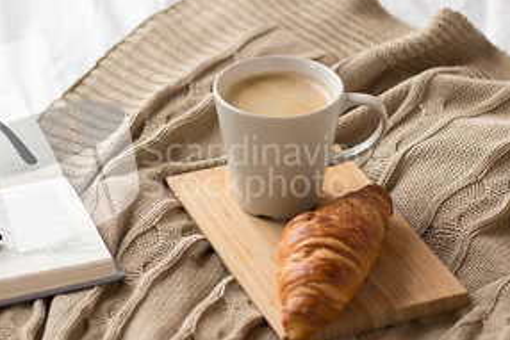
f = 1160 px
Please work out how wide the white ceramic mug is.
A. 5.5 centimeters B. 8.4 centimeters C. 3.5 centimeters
B
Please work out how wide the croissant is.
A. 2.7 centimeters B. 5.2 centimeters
B
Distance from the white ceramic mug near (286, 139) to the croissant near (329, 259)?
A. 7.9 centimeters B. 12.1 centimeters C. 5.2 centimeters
A
